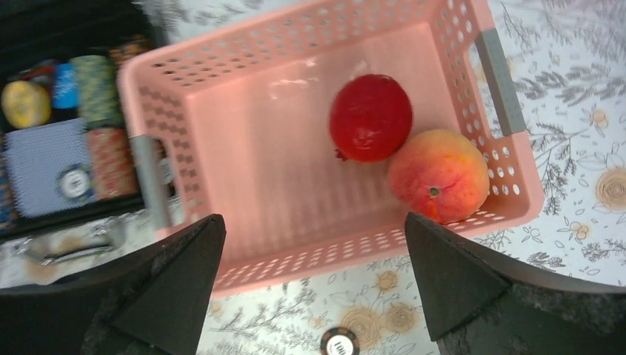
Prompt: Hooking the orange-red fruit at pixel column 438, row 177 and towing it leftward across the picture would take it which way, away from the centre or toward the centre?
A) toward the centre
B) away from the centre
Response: A

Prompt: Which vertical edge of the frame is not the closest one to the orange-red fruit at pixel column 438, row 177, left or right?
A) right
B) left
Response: B

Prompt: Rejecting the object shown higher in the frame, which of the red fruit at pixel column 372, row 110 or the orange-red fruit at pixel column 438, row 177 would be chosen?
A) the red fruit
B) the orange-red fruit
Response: B

